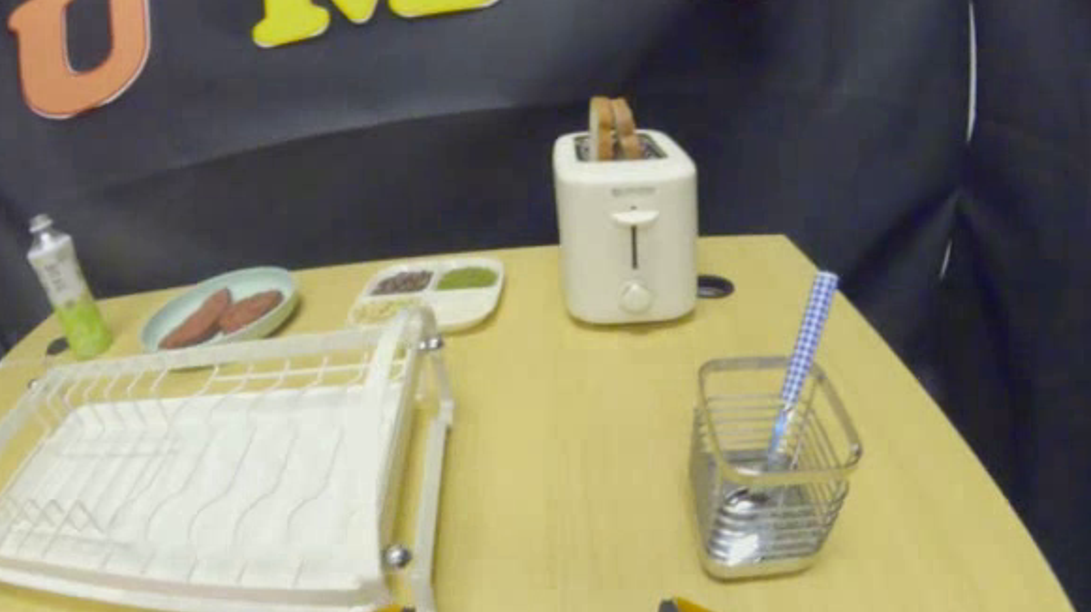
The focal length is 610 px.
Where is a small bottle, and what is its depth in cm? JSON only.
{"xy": [47, 254], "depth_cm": 51.3}
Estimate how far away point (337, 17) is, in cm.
61.4
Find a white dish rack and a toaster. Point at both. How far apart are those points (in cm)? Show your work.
White dish rack: pixel (181, 483), depth ≈ 39.8 cm
Toaster: pixel (624, 201), depth ≈ 48.1 cm
Difference across the image ≈ 43.2 cm
Depth difference = 48.1 − 39.8 = 8.3 cm
Total distance = √(difference across the image² + depth difference²) = √(43.2² + 8.3²) = 44.0 cm
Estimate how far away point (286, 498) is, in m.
0.390
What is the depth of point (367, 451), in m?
0.288
